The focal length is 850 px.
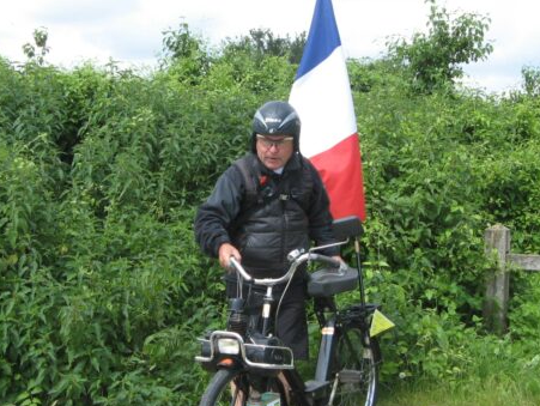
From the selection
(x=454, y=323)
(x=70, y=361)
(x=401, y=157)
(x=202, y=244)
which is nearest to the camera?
(x=202, y=244)

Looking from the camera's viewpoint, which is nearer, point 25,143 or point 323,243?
point 323,243

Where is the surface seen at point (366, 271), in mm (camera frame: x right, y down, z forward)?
(763, 537, 6668)

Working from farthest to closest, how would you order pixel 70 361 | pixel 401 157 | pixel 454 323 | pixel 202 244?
pixel 401 157 → pixel 454 323 → pixel 70 361 → pixel 202 244

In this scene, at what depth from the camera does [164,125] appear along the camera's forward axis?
27.2 feet

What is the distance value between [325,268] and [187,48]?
32.0ft

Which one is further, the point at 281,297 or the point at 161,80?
the point at 161,80

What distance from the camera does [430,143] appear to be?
329 inches

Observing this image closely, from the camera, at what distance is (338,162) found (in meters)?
6.36

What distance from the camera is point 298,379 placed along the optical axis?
4.68 metres

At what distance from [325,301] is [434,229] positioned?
2.59 meters

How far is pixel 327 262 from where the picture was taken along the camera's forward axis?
15.7 feet

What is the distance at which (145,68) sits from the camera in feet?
33.6

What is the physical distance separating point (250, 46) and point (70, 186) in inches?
396

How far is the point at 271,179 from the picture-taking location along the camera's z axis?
4776 mm

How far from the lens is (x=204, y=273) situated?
658cm

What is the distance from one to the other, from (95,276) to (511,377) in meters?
3.17

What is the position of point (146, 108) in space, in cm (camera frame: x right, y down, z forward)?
(-119, -91, 821)

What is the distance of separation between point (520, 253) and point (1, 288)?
4.62 metres

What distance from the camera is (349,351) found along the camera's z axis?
547cm

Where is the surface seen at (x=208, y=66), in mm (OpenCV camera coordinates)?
(-990, -2210, 13818)

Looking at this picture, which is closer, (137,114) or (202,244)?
(202,244)

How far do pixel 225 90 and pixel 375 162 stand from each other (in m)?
3.16
